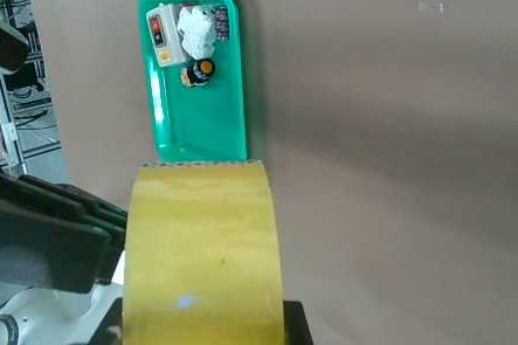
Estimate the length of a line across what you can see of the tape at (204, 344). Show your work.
True size ≈ 4.7 cm
Edge pixels: (124, 300), (281, 300)
Size in the image = 281 − 124 = 157 px
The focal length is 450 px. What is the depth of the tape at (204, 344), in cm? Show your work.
Distance from the camera = focal length × true size / size in the image = 450 × 4.7 / 157 = 13.5 cm
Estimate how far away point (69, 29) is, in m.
1.140
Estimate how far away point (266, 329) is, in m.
0.134
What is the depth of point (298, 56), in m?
0.642
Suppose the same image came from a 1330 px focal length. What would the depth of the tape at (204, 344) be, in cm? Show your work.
Distance from the camera = focal length × true size / size in the image = 1330 × 4.7 / 157 = 39.8 cm
